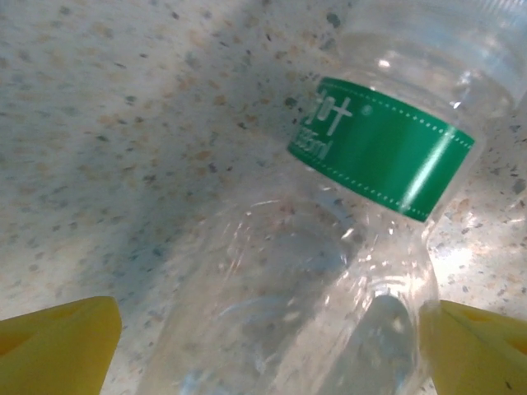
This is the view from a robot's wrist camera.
Should the TCP slide left or right to align with the green label located at column 379, row 148?
Answer:
Right
depth from camera for the green label located at column 379, row 148
Use centimeters. Round it. Say it as you would aloud.
Answer:
Seven centimetres
Looking at the wrist feed, should the fingers be moved up or down to point at the green label located at column 379, row 148?
Answer:
Up
